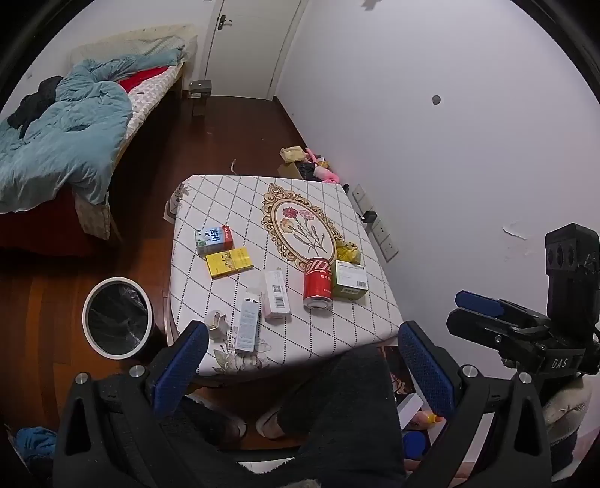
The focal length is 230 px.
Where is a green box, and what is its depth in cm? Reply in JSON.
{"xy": [350, 280], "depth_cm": 52.8}
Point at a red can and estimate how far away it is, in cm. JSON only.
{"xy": [318, 282], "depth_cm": 49.6}
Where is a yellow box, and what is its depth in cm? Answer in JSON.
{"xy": [229, 262], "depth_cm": 50.9}
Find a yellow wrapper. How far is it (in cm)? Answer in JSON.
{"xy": [348, 250], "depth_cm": 57.9}
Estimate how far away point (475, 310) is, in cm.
18.6
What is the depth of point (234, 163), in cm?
142.8
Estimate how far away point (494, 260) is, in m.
0.568
